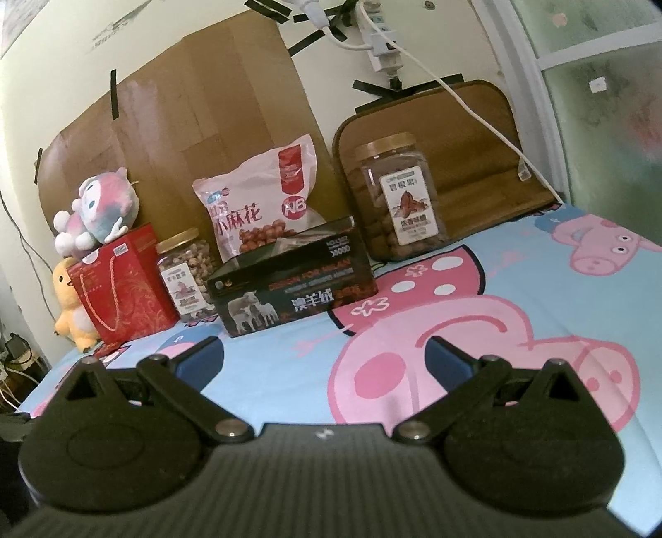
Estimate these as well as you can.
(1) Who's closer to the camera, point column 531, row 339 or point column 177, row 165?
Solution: point column 531, row 339
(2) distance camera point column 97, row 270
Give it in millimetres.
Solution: 480 millimetres
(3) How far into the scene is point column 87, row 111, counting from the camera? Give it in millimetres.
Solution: 507 millimetres
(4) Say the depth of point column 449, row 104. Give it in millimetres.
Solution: 481 millimetres
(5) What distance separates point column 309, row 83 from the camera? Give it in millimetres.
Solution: 500 millimetres
